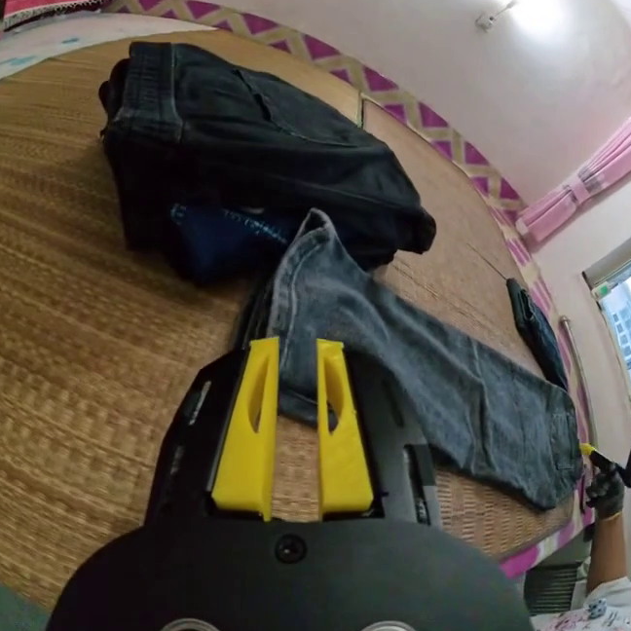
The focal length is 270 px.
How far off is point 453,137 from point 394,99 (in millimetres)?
447

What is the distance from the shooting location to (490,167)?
1.544 metres

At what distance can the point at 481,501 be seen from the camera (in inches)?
12.05

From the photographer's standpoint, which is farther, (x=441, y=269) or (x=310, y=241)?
(x=441, y=269)

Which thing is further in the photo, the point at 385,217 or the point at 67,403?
the point at 385,217

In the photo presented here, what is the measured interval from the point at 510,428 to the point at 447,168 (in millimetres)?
1358

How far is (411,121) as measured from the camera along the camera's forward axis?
143.0cm

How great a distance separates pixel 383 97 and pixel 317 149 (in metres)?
1.650

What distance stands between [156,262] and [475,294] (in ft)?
2.177

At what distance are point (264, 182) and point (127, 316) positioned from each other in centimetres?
15.1

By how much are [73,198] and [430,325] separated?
1.587 feet

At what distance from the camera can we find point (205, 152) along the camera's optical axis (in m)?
0.162

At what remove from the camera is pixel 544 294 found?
1.298m

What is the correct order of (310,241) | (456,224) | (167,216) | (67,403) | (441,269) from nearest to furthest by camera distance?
(67,403) < (167,216) < (310,241) < (441,269) < (456,224)

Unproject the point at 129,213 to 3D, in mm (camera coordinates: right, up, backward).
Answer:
(-146, 84, -181)

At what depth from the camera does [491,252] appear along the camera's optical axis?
2.940ft

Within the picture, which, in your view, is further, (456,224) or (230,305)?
(456,224)

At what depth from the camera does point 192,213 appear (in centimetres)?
18.5

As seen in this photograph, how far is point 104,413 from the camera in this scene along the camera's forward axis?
141 millimetres

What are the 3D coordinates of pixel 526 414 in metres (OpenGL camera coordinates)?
(0.482, -0.211, -0.491)

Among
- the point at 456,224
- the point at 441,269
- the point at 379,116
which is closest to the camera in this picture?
the point at 441,269

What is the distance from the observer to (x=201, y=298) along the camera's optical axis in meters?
0.221

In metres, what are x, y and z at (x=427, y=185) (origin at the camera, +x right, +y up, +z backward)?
(0.396, 0.460, -0.871)
